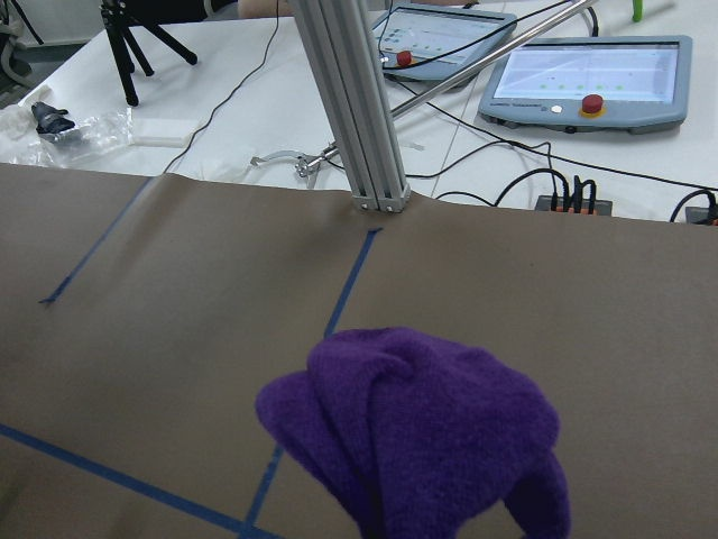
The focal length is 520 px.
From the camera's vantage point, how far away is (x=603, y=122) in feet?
2.473

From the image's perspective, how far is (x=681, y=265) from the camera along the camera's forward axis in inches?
19.57

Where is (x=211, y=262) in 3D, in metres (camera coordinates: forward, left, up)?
(0.659, 0.189, 0.007)

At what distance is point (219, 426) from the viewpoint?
0.509m

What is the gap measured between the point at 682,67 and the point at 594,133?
0.168 m

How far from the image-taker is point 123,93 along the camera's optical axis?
124.2 cm

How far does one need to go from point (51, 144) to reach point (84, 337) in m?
0.720

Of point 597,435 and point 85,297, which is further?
point 85,297

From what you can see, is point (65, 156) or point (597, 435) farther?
point (65, 156)

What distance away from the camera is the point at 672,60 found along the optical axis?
2.618ft

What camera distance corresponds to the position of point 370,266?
589 millimetres

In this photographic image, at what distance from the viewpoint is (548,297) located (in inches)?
20.13

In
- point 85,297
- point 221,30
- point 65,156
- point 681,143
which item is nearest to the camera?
point 85,297

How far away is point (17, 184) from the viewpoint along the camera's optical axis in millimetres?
899

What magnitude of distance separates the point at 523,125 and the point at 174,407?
2.147ft

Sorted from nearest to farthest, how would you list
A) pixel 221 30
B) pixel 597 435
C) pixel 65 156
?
pixel 597 435 → pixel 65 156 → pixel 221 30

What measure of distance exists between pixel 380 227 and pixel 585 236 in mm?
226

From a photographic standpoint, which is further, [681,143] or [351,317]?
[681,143]

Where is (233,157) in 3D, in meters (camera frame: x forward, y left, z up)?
(0.974, 0.238, 0.206)

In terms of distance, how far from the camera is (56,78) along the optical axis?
1392 millimetres

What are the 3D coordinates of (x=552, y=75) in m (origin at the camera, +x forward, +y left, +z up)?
(0.848, -0.314, 0.314)

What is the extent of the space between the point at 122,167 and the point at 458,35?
0.713m

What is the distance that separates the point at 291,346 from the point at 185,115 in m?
0.769
